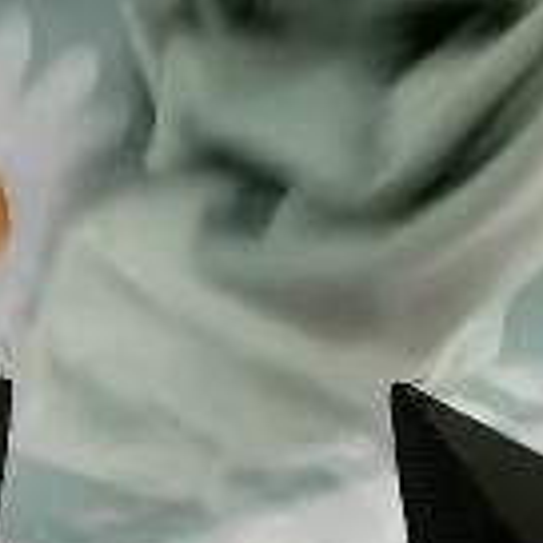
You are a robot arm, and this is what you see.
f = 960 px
Can you tell how far the point at (25, 501) is from the camera?

28.9 cm

Between the point at (529, 337) and the point at (45, 17), which is nearer the lens?

the point at (45, 17)

what is distance of the point at (101, 37) to the camera

25.2 cm

what is distance of the point at (77, 37) to the camera

24.8 cm

